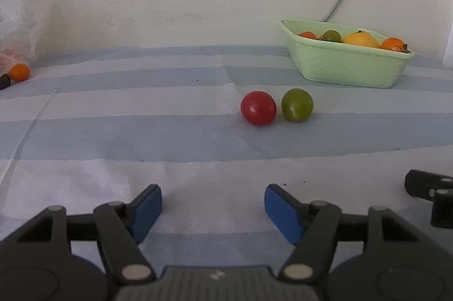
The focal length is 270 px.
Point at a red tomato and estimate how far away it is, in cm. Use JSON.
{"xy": [258, 107], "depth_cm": 22.0}
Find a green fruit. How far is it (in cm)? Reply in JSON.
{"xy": [297, 102], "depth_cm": 22.6}
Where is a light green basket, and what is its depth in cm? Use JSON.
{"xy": [330, 62], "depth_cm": 29.1}
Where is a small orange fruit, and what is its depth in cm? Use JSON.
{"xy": [19, 72], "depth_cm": 32.9}
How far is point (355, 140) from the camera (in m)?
0.214
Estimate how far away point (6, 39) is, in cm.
31.6
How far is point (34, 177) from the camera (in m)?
0.171
